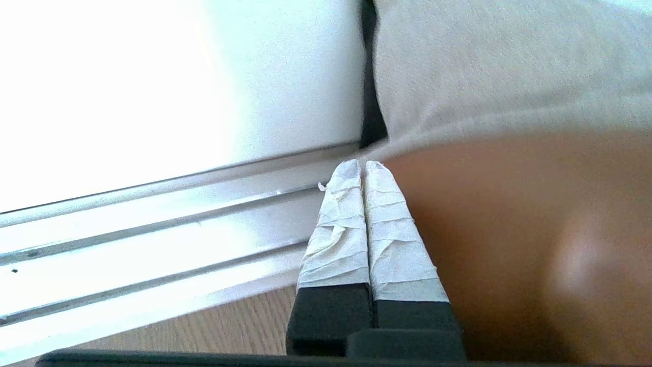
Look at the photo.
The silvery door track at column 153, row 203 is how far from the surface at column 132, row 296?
68 millimetres
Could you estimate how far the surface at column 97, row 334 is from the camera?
235 millimetres
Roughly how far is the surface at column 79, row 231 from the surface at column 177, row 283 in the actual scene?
73 millimetres
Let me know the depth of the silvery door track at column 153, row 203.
233 millimetres
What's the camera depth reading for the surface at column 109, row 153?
218 millimetres
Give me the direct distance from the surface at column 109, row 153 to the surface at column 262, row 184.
102 millimetres
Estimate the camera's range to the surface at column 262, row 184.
247 millimetres
